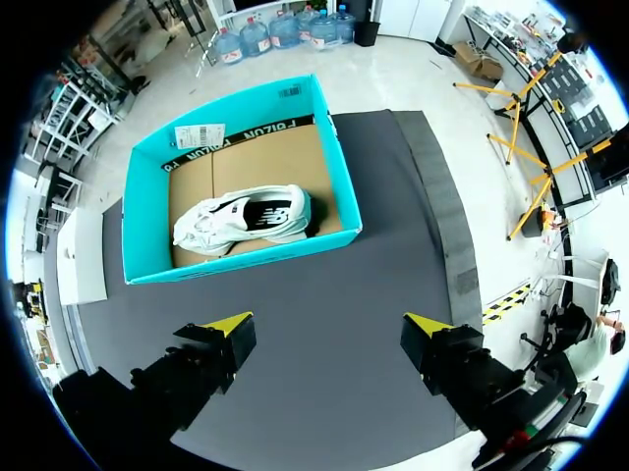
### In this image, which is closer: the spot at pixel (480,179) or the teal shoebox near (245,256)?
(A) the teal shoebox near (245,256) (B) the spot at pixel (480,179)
A

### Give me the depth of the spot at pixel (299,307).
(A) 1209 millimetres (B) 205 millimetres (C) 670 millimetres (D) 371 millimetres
D

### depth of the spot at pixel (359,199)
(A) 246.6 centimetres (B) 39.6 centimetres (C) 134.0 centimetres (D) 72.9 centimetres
B

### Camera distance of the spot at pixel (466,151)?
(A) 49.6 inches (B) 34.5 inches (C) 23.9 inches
A

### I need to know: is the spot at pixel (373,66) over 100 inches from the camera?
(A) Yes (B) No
B

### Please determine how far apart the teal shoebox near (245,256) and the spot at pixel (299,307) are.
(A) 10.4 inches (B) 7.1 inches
B

